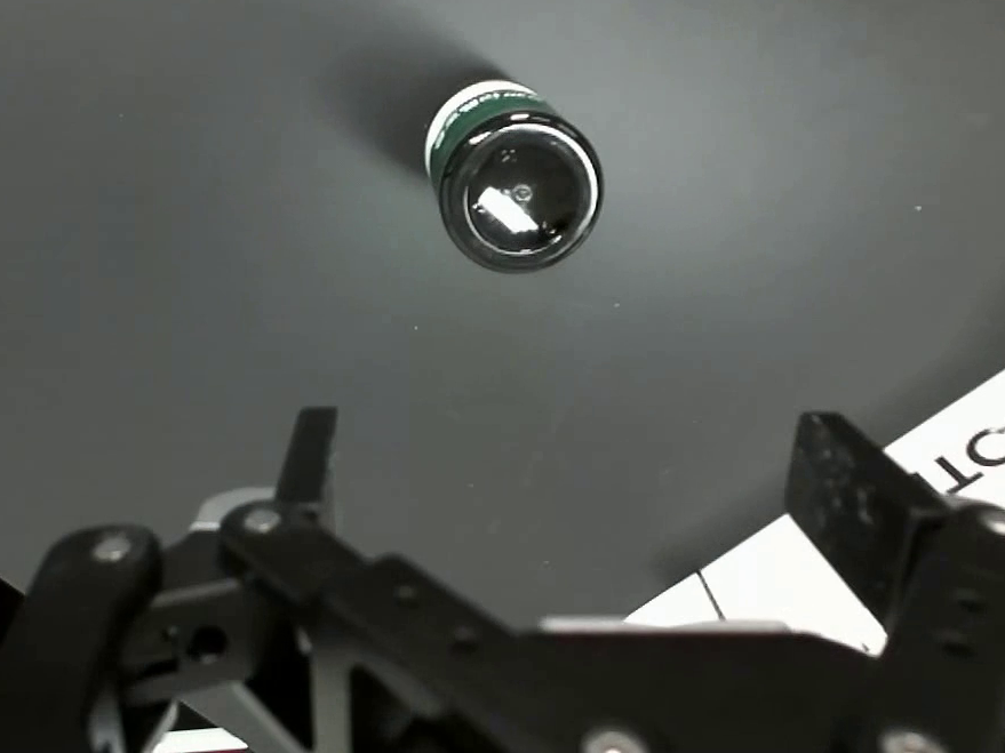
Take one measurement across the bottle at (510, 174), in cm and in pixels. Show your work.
Physical span ≈ 6.0 cm
Edge pixels: (451, 234), (565, 120)
Span in the image = √((565 - 451)² + (234 - 120)²) = 161 px
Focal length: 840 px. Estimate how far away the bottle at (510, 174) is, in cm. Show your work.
Depth = focal length · physical span / span in the image = 840 · 6.0 / 161 = 31.3 cm
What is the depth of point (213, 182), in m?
0.426
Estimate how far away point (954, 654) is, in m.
0.084
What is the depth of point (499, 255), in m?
0.330
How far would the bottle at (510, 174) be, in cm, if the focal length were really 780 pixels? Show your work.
Depth = focal length · physical span / span in the image = 780 · 6.0 / 161 = 29.1 cm
